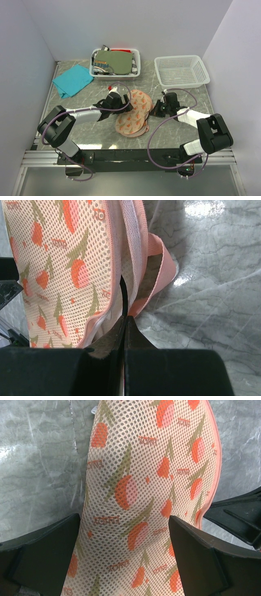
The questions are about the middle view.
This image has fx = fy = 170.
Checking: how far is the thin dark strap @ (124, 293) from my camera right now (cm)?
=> Approx. 13.8 centimetres
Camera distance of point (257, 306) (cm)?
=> Approx. 10.3 centimetres
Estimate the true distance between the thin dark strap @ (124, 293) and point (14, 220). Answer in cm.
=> Approx. 13.5 centimetres
